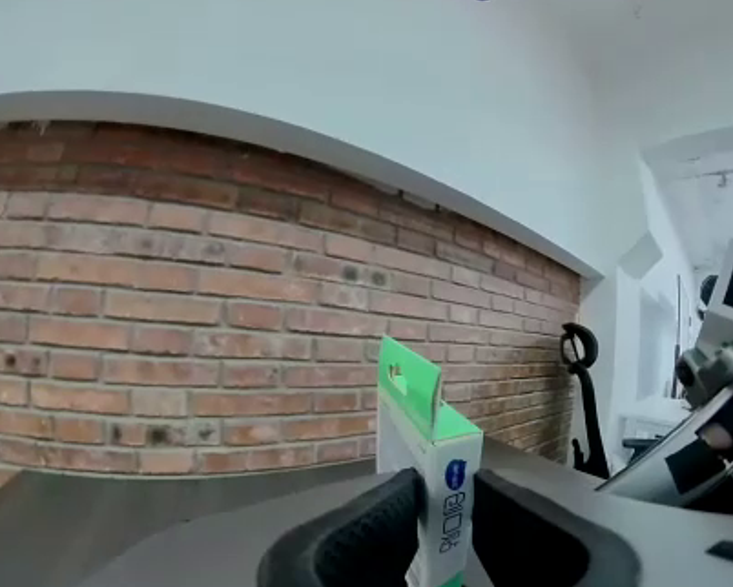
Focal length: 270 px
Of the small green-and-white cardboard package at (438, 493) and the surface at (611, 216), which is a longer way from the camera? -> Between the small green-and-white cardboard package at (438, 493) and the surface at (611, 216), the greater distance from the camera belongs to the surface at (611, 216).
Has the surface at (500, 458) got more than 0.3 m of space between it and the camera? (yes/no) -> yes
